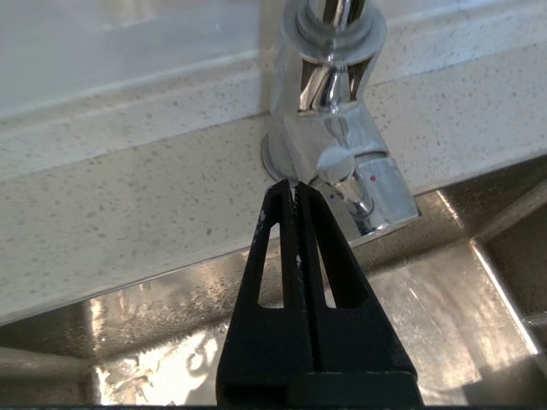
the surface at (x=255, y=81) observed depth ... 9.7 in
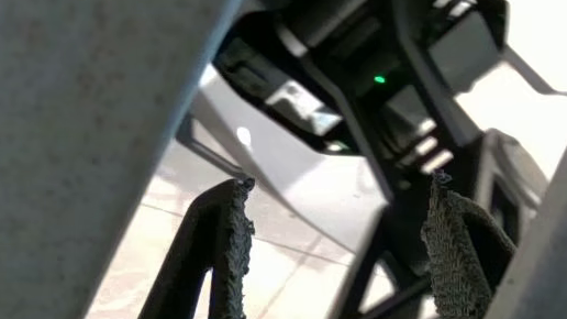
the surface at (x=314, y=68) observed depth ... 32.2 in
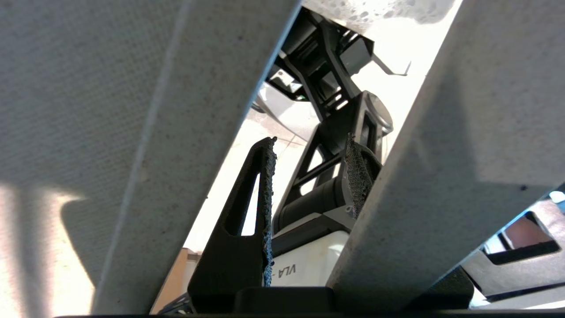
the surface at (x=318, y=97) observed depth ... 28.6 in
